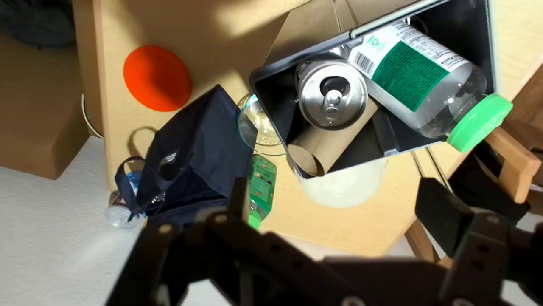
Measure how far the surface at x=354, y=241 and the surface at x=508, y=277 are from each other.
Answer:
91.7 centimeters
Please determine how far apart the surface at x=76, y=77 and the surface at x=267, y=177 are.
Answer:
About 61.3 centimeters.
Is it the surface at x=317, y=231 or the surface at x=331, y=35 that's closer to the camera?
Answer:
The surface at x=331, y=35 is nearer.
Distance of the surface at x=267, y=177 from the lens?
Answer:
I'd say 75.7 centimeters.
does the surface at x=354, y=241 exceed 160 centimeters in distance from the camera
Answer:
No
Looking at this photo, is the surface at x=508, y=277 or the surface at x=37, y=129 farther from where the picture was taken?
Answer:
I'd go with the surface at x=37, y=129.
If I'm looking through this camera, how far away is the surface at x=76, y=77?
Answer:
Its depth is about 87.4 centimeters.
